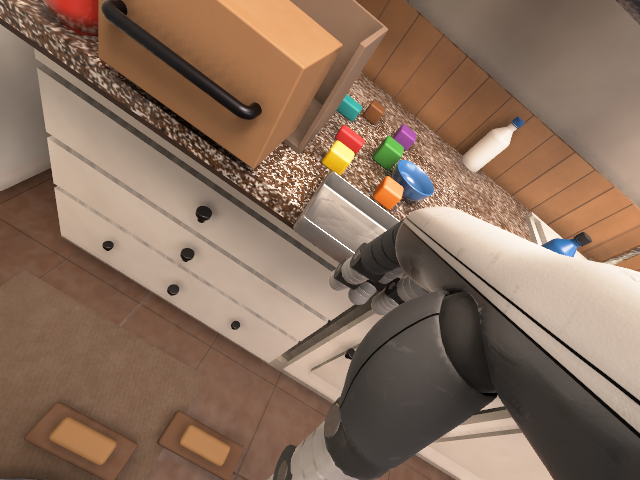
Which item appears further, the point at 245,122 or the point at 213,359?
the point at 213,359

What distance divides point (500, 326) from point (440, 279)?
0.035 m

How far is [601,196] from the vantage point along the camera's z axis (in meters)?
0.988

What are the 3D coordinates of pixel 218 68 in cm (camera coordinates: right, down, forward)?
(-11.7, -19.7, 34.8)

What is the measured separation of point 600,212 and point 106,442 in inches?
66.02

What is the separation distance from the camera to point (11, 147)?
1028 mm

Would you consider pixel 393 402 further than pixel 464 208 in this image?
No

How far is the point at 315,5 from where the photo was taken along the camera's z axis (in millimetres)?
566

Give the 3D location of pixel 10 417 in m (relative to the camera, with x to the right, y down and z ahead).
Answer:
(-0.828, 0.475, 0.811)

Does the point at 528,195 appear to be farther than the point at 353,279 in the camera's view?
Yes

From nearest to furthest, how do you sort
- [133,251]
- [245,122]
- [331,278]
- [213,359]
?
[331,278]
[245,122]
[133,251]
[213,359]

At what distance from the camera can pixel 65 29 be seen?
42.4 cm

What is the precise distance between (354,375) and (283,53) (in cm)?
32.3

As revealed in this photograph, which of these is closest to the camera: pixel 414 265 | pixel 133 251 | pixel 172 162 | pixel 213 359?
pixel 414 265

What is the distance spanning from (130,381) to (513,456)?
1280mm

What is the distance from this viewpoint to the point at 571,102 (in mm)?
933

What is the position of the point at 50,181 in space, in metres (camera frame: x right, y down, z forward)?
(-1.072, -0.233, 1.205)

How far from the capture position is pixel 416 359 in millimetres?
95

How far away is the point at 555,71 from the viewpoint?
0.900 meters

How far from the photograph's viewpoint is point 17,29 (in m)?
0.425

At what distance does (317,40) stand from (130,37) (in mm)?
223

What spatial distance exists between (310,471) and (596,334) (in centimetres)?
12.0

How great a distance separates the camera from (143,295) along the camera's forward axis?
3.768 ft
